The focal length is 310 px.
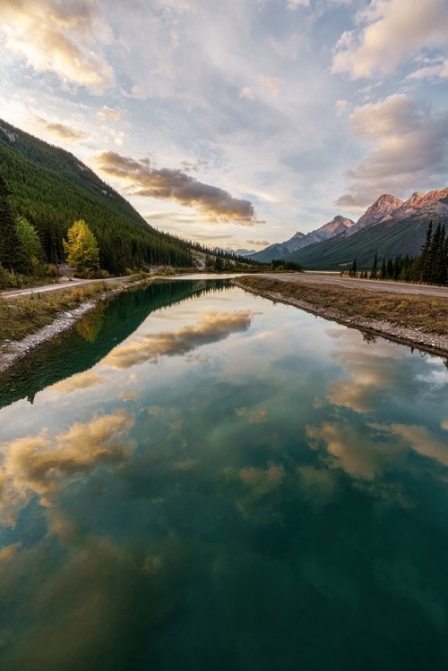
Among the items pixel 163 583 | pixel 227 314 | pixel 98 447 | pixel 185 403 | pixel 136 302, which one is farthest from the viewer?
pixel 136 302

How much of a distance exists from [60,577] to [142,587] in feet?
6.81

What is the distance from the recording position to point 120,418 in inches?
619

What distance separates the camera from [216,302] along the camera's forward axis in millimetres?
63469

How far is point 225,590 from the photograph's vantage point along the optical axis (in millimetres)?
7152

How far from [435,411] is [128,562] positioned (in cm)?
1627

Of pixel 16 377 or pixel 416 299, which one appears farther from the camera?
pixel 416 299

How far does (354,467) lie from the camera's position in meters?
11.9

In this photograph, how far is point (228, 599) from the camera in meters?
6.91

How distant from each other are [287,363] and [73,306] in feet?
112

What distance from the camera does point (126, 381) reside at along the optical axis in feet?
67.9

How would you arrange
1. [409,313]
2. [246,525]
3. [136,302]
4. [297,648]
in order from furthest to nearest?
1. [136,302]
2. [409,313]
3. [246,525]
4. [297,648]

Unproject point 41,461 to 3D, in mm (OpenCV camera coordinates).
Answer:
(-7254, 5008, 12320)

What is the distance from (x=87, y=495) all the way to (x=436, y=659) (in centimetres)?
979

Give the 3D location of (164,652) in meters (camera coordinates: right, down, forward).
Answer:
(-1.14, 6.06, 5.91)

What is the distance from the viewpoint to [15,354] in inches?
939

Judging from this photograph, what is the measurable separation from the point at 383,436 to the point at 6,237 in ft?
226

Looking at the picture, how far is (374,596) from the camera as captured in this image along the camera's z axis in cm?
704

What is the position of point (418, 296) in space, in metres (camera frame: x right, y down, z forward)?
(27.81, -5.56, 44.19)

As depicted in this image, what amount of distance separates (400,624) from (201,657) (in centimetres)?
412

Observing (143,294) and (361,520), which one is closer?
(361,520)

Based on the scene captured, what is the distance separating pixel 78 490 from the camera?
10.6 m

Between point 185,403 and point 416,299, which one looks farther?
point 416,299
